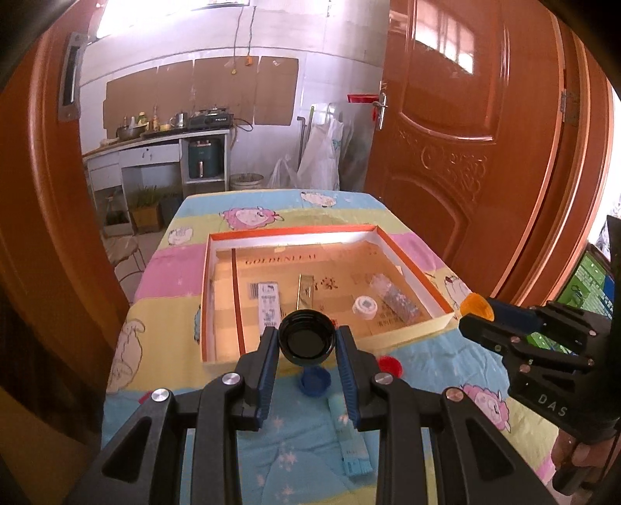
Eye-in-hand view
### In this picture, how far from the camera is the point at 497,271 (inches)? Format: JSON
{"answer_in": 19.8}

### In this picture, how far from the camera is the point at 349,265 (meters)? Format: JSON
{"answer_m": 0.364}

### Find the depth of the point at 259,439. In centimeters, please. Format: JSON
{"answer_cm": 16.4}

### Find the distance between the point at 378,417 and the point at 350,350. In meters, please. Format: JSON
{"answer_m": 0.035}

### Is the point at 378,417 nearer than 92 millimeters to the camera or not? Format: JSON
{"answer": true}

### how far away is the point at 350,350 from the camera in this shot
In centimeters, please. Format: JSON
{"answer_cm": 9.7}

